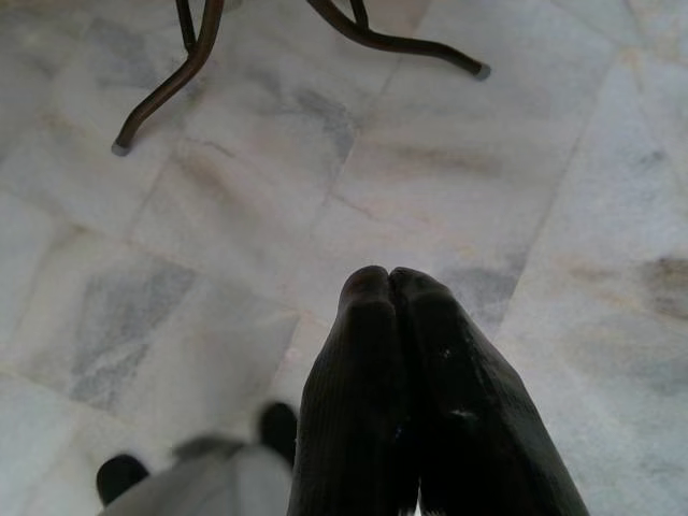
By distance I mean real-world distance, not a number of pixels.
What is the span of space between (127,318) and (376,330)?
2.348 feet

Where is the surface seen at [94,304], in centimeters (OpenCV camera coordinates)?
(-40.5, 8.3, 69.1)

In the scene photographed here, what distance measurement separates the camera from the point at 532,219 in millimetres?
690

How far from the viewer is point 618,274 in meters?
0.668

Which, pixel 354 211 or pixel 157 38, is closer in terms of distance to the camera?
pixel 354 211

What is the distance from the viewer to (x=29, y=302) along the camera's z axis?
698 millimetres

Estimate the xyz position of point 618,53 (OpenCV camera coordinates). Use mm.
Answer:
(481, -352, 759)

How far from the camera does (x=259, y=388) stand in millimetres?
652

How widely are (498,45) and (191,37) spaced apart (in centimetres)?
52.4

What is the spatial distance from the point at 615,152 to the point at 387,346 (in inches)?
31.59

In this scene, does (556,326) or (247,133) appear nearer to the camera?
(556,326)

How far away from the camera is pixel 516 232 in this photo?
0.687 metres

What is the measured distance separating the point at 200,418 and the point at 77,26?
2.619ft

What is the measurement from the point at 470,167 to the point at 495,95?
0.476 ft

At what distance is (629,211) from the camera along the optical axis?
27.11 inches

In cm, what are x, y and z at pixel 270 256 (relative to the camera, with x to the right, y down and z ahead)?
(-12.1, 0.5, 69.6)

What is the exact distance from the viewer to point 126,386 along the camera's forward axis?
66.1 centimetres

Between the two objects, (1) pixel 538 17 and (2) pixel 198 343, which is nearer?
(2) pixel 198 343

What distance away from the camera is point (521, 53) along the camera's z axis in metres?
0.770

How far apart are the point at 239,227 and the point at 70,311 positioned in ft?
0.990

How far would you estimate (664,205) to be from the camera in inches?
27.09
